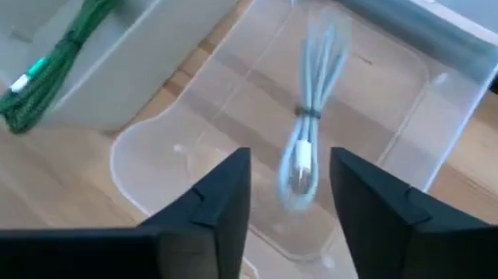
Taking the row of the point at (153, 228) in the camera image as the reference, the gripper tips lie above it.
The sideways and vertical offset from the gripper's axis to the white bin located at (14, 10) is 21.0 cm left and 4.0 cm up.
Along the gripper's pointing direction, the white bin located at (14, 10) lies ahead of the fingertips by 16.0 cm.
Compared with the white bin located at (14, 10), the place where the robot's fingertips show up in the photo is lower.
